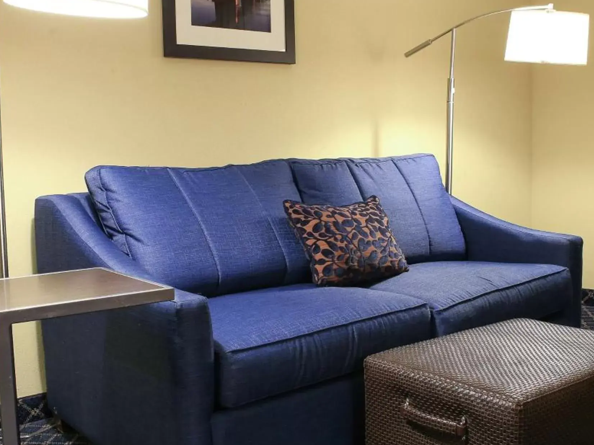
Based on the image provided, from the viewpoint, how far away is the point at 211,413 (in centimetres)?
174

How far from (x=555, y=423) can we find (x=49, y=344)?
154 centimetres

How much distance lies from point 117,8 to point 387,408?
119cm

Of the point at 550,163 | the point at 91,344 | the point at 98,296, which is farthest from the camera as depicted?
the point at 550,163

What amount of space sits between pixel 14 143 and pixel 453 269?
5.09ft

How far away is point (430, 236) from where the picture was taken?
296cm

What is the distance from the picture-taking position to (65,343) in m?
2.26

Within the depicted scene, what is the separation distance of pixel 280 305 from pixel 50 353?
0.83 meters

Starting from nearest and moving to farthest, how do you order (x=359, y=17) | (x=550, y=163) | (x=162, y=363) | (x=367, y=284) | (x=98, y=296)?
(x=98, y=296) < (x=162, y=363) < (x=367, y=284) < (x=359, y=17) < (x=550, y=163)

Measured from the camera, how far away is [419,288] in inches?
93.6

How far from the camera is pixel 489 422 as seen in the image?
63.4 inches

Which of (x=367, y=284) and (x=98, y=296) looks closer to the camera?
(x=98, y=296)

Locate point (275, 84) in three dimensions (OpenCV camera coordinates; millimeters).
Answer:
(-90, -563, 3086)

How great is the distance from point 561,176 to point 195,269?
256 cm

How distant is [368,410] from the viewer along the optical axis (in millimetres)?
1904

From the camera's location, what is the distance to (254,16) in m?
2.99

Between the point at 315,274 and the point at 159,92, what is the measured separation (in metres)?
0.91

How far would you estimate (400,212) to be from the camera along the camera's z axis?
115 inches

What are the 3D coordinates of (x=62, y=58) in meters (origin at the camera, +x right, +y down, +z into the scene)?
(-0.78, -0.55, 2.52)

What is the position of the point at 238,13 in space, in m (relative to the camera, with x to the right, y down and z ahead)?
(-0.23, -0.81, 2.94)

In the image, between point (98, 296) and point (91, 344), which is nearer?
point (98, 296)

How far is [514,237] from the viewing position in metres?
2.95

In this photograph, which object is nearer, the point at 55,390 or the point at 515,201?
the point at 55,390
